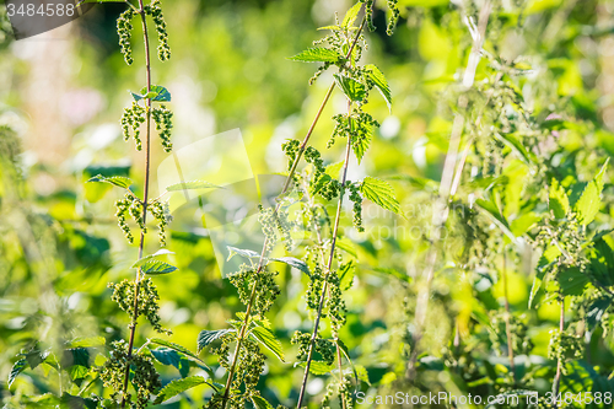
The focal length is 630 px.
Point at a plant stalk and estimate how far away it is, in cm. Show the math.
Pixel: (328, 267)
Endpoints: (299, 407), (350, 102)
Size in the image = √((350 - 299)² + (407 - 102)²) = 309 px
Physical size ≈ 21.6 cm
Depth = focal length · physical size / size in the image = 630 · 21.6 / 309 = 44.0 cm
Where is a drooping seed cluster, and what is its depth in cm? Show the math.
Pixel: (143, 303)
Endpoints: (109, 283), (171, 332)
Size in the image = √((171 - 109)² + (332 - 283)²) = 79 px
Physical size ≈ 5.4 cm
Depth = focal length · physical size / size in the image = 630 · 5.4 / 79 = 43.1 cm
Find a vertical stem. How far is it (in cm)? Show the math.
Pixel: (507, 318)
Endpoints: (504, 248), (513, 382)
Size in the image = √((513 - 504)² + (382 - 248)²) = 134 px
Physical size ≈ 11.9 cm
Depth = focal length · physical size / size in the image = 630 · 11.9 / 134 = 55.9 cm
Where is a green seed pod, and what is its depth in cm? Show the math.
Pixel: (125, 35)
Endpoints: (125, 10), (128, 64)
Size in the image = √((128 - 125)² + (64 - 10)²) = 54 px
Physical size ≈ 3.6 cm
Depth = focal length · physical size / size in the image = 630 · 3.6 / 54 = 42.0 cm
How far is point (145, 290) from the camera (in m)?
0.431
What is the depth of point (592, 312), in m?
0.516
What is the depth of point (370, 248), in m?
0.765
